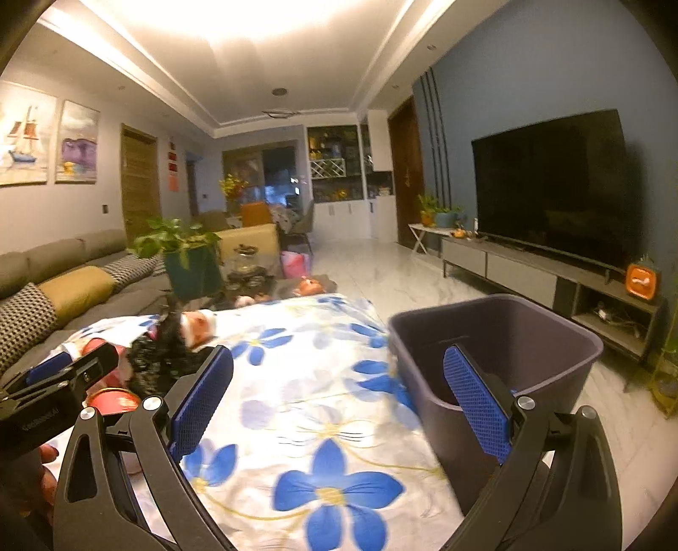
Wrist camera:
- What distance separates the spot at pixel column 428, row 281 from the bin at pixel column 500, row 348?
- 6.7ft.
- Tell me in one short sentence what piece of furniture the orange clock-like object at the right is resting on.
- The orange object is on the long, low TV stand.
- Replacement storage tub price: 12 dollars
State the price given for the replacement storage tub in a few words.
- 12 dollars
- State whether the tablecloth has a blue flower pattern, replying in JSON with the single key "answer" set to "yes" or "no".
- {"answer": "yes"}
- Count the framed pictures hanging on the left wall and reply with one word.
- Two
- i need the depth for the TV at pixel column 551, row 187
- 3.8ft.
